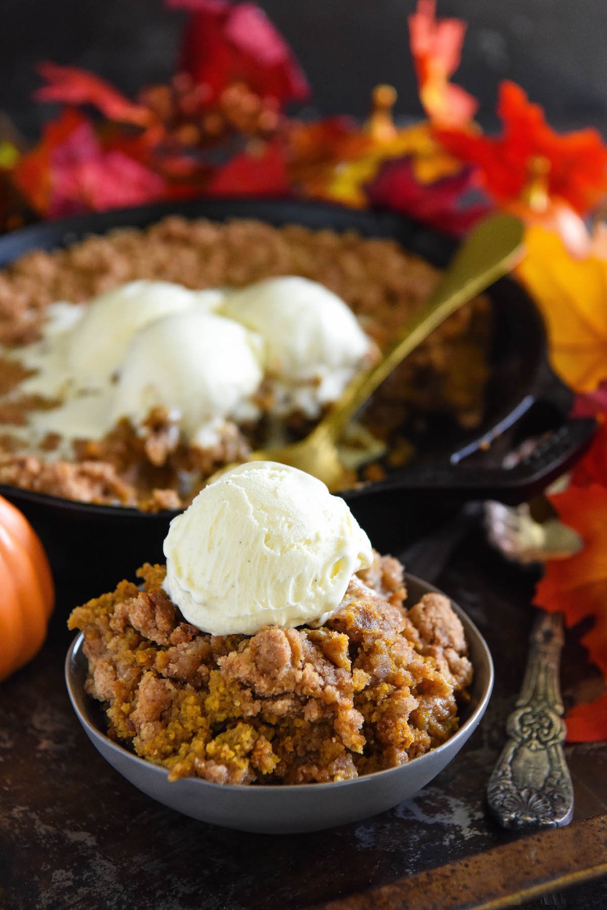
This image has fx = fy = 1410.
Q1. What's the camera-distance offset of the gold serving spoon at <424, 321> beyond the vanilla ice cream scoop at <262, 550>? Reply in plain English.
A1. The gold serving spoon at <424, 321> is farther from the camera than the vanilla ice cream scoop at <262, 550> by 19.2 cm.

Q2. Where along the depth axis is the gray ceramic bowl, counting from the camera? Reply in plain English.
A2. The camera is separated from the gray ceramic bowl by 38.8 cm.

Q3. How far back from the lens is the spot at <188, 258>? Reply in plain English.
A3. From the viewpoint of this photo, the spot at <188, 258> is 68.2 cm away.

Q4. How far would I have to move to get from the vanilla ice cream scoop at <262, 550> to the gold serving spoon at <424, 321> in a straight line? Reply in plain English.
A4. The distance from the vanilla ice cream scoop at <262, 550> to the gold serving spoon at <424, 321> is 21.9 cm.

Q5. The spot at <118, 327> or the spot at <219, 545>: which one is farther away from the camera? Reply in plain English.
A5. Of the spot at <118, 327> and the spot at <219, 545>, the one sitting further away is the spot at <118, 327>.

